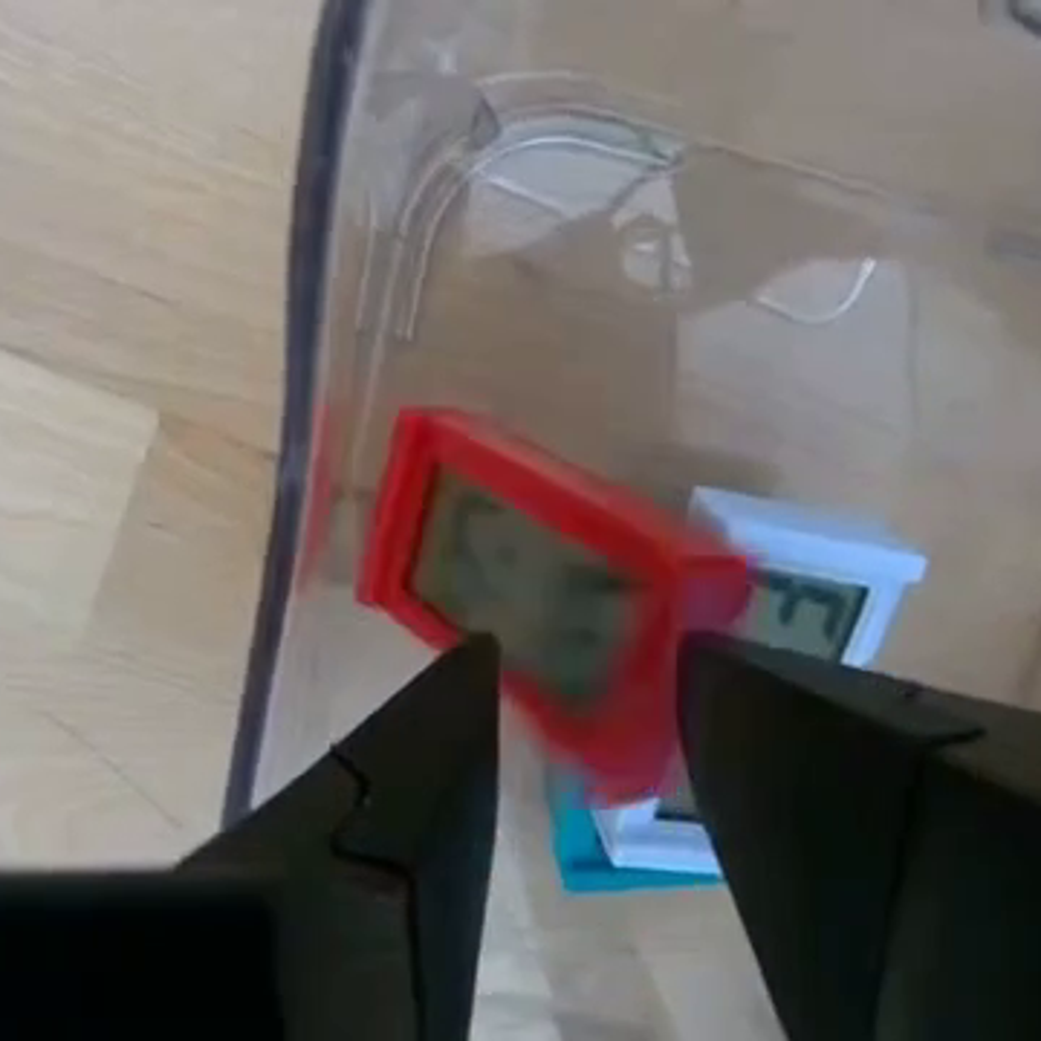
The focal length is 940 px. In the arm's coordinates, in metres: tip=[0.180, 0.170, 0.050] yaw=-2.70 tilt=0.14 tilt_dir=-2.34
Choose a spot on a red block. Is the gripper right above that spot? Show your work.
Red block: at (545, 579)
Where the gripper would land: (563, 595)
Gap right in the picture: about -0.001 m
Gap up in the picture: about 0.000 m
Picture right, in the arm's axes = (cos(yaw), sin(yaw)) = (cos(-2.70), sin(-2.70)) = (-0.904, -0.427)
Picture up, in the arm's axes = (-sin(yaw), cos(yaw)) = (0.427, -0.904)
Move = gap right * picture right + gap up * picture up = -0.001 * (-0.904, -0.427) + 0.000 * (0.427, -0.904) = (0.001, 0.000) m
New position = tip + move = (0.180, 0.170) + (0.001, 0.000) = (0.181, 0.170) m
Distance to move = sqrt(0.001^2 + 0.000^2) = 0.001 m
Lined up (within 0.02 m)? 0.001 < 0.02, so yes
